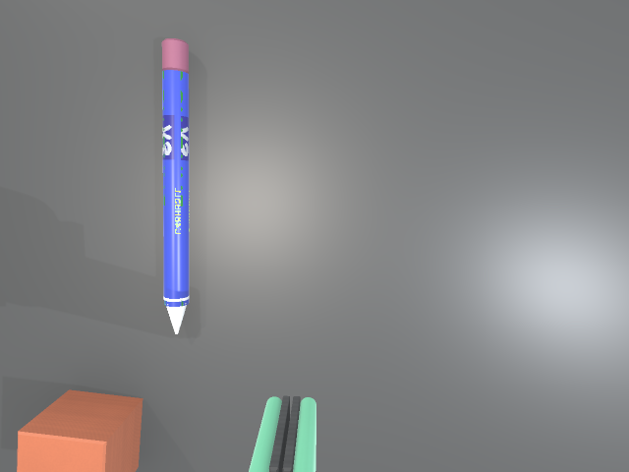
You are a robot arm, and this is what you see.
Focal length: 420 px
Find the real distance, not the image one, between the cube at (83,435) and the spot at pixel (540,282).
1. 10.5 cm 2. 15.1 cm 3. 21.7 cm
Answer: 3
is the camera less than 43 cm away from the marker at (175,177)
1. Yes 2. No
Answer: 1
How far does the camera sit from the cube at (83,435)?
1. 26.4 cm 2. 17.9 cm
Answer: 2
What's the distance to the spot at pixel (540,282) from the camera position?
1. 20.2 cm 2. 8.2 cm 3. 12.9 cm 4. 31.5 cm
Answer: 1
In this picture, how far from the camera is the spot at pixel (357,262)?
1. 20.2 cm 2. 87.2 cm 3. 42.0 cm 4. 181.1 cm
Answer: 1
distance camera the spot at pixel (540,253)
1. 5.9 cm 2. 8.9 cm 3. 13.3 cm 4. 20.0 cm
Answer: 4
